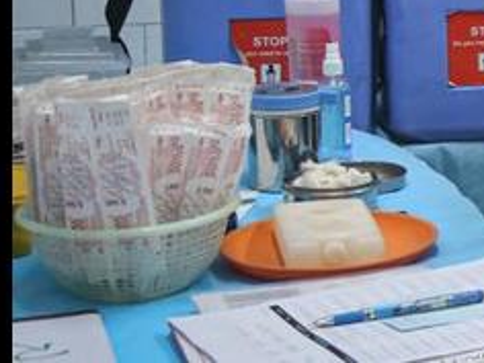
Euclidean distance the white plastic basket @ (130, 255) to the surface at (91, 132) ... 17 cm.
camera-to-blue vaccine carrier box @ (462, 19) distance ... 347 cm.
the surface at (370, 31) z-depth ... 348 cm.
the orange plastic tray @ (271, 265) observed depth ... 249 cm.
